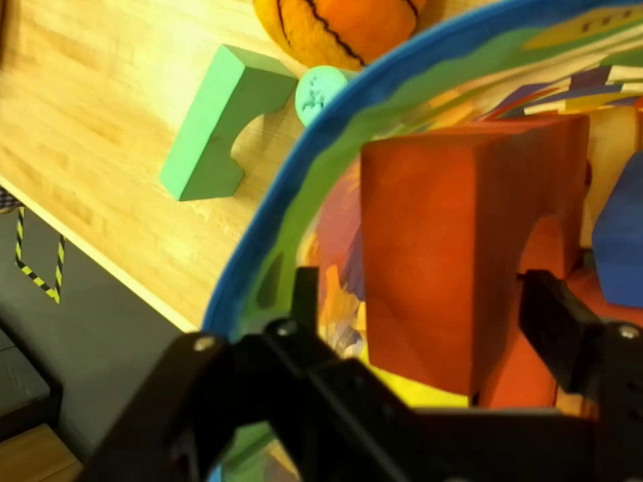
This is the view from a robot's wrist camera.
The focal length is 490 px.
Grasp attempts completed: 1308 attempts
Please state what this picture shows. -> The picture shows a black gripper around a red arch-shaped block over a colourful bowl on a wooden table.
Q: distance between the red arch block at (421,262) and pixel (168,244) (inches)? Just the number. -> 20.3
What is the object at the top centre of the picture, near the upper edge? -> It is an orange, rounded object with dark curved lines, resembling a toy basketball or pumpkin.
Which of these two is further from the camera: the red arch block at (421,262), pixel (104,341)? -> pixel (104,341)
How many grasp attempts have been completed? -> A total of 1308 grasp attempts have been completed.
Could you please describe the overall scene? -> A black gripper is positioned around a red block above a brightly painted, blue-rimmed container that holds other coloured blocks. A green arch-shaped block, a small round green object and an orange rounded object rest on the wooden table beside it. A grey floor with a piece of yellow and black striped marking is visible at the left.
